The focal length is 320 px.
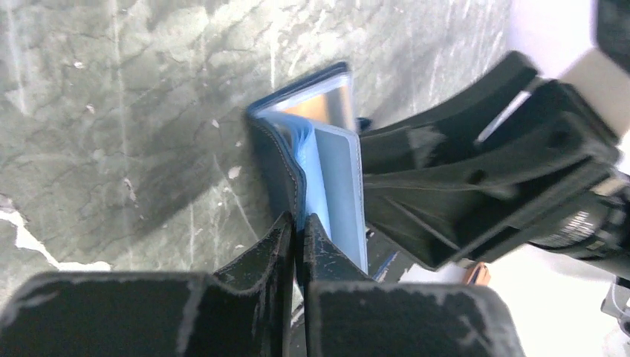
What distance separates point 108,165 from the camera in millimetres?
126

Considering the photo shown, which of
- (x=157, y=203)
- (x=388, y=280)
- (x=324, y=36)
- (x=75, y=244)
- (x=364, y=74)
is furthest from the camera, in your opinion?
(x=388, y=280)

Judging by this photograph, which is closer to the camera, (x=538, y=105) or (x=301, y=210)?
(x=301, y=210)

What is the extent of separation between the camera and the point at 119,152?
0.129m

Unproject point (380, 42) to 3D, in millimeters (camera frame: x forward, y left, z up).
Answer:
(243, -50, 105)

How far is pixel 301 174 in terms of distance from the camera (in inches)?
5.00

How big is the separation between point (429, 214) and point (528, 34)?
531 millimetres

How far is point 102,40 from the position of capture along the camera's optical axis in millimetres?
114

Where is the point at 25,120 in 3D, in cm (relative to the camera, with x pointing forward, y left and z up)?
(10.5, 9.5, 2.0)

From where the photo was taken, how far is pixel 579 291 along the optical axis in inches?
32.53

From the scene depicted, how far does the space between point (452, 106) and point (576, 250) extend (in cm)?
10.4

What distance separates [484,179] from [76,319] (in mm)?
150

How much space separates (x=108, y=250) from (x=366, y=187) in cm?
12.1

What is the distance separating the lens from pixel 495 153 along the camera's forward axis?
144mm

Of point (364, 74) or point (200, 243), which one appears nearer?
point (200, 243)

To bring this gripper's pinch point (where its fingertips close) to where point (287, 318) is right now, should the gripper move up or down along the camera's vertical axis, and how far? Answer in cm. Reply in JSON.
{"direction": "down", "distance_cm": 2.3}

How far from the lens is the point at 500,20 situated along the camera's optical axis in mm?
448

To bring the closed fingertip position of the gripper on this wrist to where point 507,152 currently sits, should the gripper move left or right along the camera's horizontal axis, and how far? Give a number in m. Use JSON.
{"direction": "right", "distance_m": 0.091}

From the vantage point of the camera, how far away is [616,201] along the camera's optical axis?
0.504ft

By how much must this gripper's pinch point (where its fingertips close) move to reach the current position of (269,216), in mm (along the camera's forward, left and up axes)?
(53, 22, -5)

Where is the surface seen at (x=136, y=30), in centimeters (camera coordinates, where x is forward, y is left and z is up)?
(12.2, 6.8, 5.7)

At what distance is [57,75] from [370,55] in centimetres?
19.2

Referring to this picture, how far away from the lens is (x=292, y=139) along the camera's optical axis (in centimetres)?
13.7

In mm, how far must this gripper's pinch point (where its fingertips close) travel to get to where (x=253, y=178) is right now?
50

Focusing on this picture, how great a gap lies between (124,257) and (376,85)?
0.678 ft

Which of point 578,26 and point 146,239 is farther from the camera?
point 578,26

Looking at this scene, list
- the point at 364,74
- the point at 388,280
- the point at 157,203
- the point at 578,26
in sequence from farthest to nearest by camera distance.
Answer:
the point at 578,26
the point at 388,280
the point at 364,74
the point at 157,203
